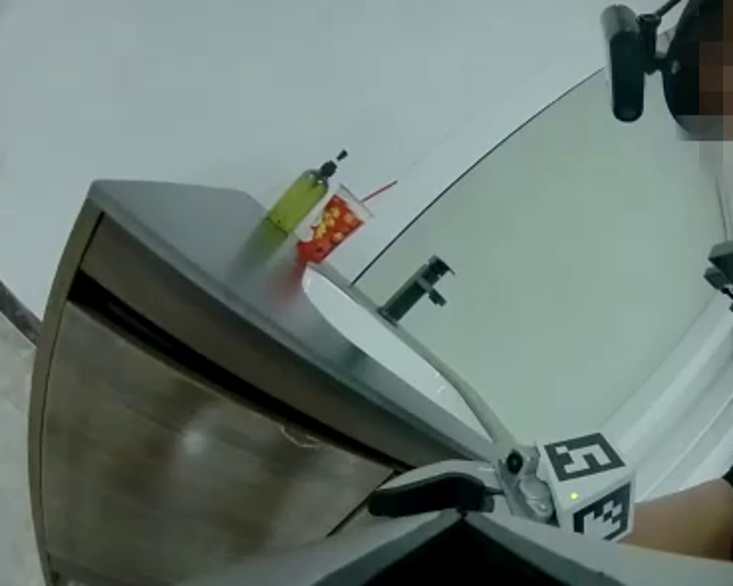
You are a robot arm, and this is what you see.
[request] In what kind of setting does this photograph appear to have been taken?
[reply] The setting appears to be a bathroom or washroom.
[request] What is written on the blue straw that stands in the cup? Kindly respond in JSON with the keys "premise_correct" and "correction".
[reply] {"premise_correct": false, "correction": "The straw in the cup is red, not blue, and no writing is visible on it."}
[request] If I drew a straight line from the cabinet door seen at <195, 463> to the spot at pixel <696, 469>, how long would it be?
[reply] Approximately 3.763 metres.
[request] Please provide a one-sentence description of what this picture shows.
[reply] A tilted view shows a vanity with a grey countertop, a white basin, a dark faucet, a pump bottle and a red patterned cup with a straw, with a large mirror behind and part of a gripper in the foreground.
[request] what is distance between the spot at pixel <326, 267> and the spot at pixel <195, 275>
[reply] Approximately 0.480 metres.
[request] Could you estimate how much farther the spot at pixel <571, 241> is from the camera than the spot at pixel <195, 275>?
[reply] Approximately 0.748 metres.
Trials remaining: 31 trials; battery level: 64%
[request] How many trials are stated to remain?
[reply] 31 trials
